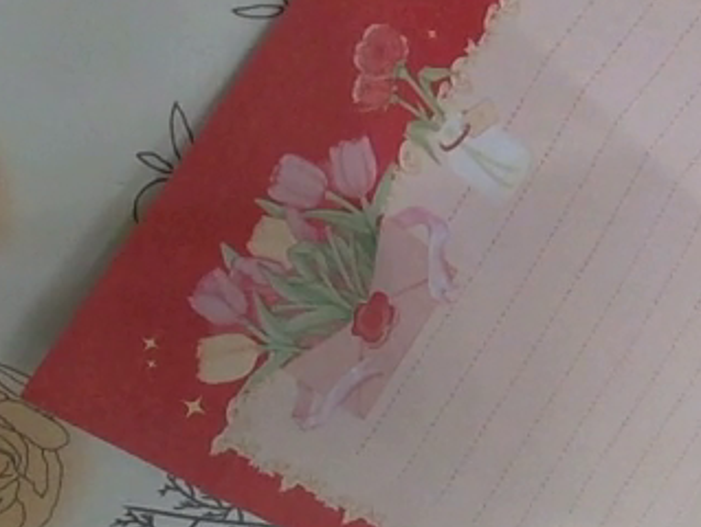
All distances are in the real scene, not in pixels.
- What is the Euclidean distance between point <535, 440> and point <552, 91>?
- 6.0 centimetres
- what is distance between point <163, 262> and point <642, 337>
- 8.9 centimetres
- how far between point <416, 97> and point <420, 58>
- 0.6 centimetres
- By how much does the camera's distance to point <642, 337> exceed its distance to point <163, 262>?
- 4.1 centimetres
- What's the range from the camera to point <552, 91>?
- 13.8 centimetres
